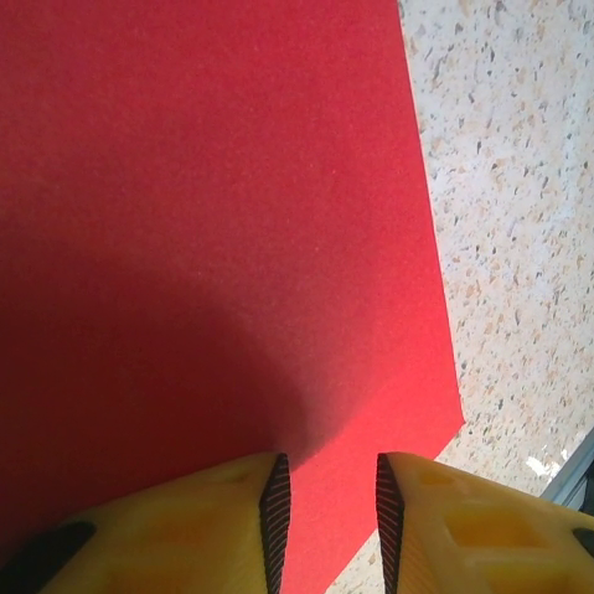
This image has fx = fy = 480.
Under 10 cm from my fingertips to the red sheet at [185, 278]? yes
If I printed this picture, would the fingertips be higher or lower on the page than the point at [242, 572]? higher
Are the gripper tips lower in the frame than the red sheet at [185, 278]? yes
